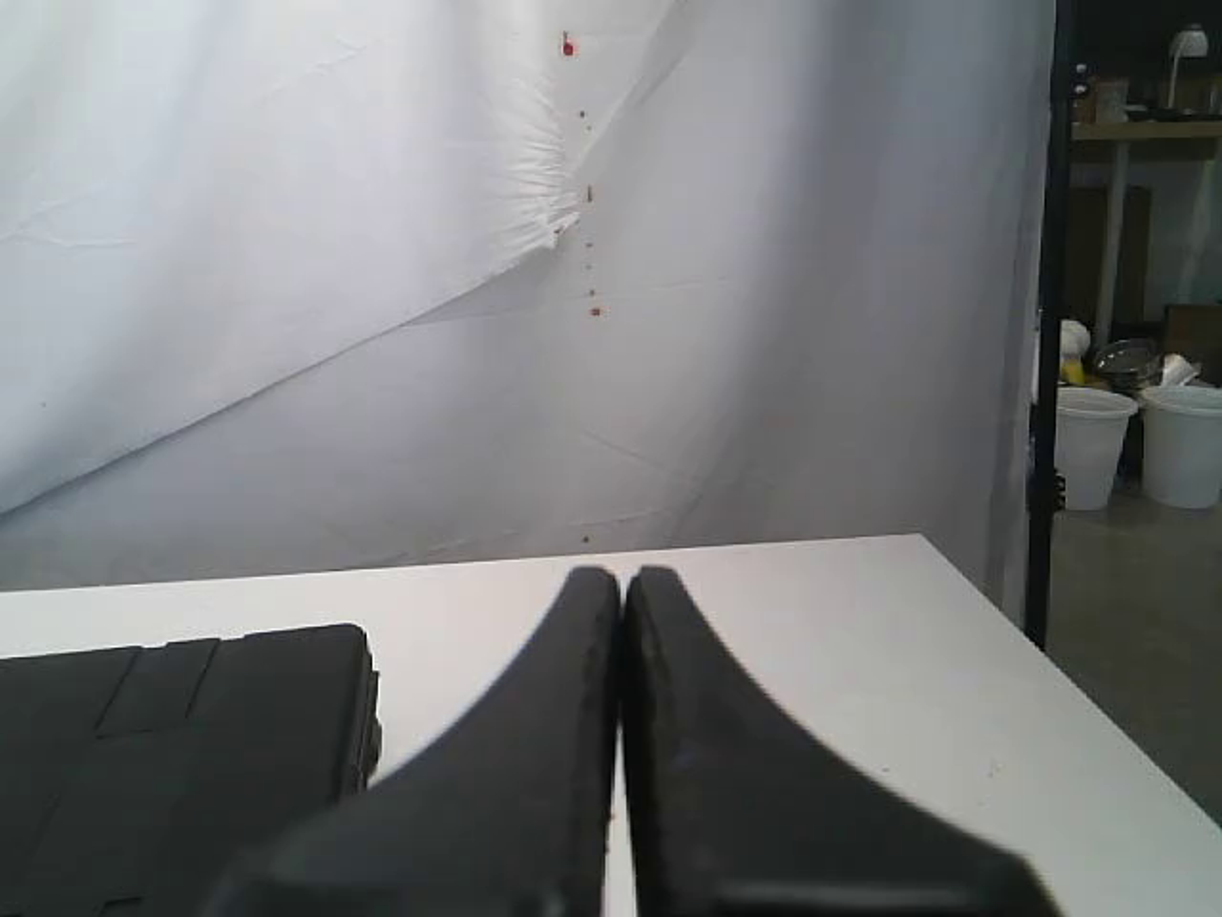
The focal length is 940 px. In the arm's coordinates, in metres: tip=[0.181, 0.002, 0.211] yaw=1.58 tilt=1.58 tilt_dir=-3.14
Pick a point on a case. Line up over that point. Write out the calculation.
Case: pixel (172, 763)
Going straight down, the gripper lands: below the image
Gap right in the image ≈ -0.185 m
Gap up in the image ≈ 0.229 m
Image right, in the arm's axes = (cos(yaw), sin(yaw)) = (cos(1.58), sin(1.58)) = (-0.009, 1.000)
Image up, in the arm's axes = (-sin(yaw), cos(yaw)) = (-1.000, -0.009)
Move = gap right × image right + gap up × image up = -0.185 × (-0.009, 1.000) + 0.229 × (-1.000, -0.009) = (-0.227, -0.187) m
Target = tip + move = (0.181, 0.002) + (-0.227, -0.187) = (-0.046, -0.185) m
Distance to move = √((-0.227)² + (-0.187)²) = 0.294 m
Lined up before the move (within 0.02 m)? 0.294 ≥ 0.02, so no
